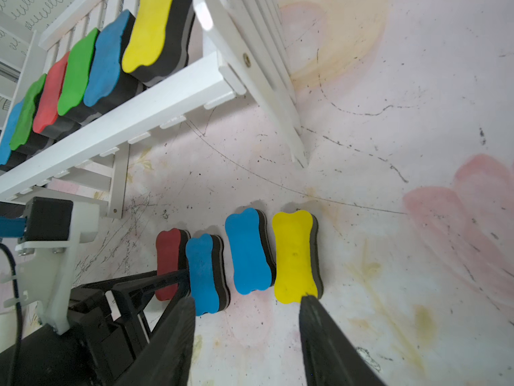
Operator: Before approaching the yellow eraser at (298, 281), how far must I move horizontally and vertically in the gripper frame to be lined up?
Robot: right 43 millimetres; down 64 millimetres
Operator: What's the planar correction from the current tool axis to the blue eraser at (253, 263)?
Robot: right 7 millimetres; down 69 millimetres
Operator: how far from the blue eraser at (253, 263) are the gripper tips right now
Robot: 115 millimetres
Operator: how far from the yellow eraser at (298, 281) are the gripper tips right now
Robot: 103 millimetres
